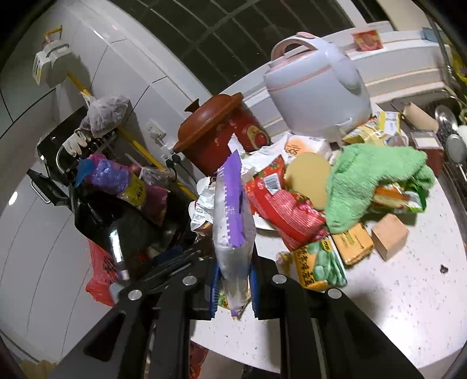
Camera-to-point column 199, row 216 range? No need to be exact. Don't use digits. Thirty-six centimetres
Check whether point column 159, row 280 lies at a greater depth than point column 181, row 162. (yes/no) No
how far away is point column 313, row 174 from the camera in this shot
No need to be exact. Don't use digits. Twenty-two centimetres
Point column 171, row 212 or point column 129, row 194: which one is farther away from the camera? Point column 171, row 212
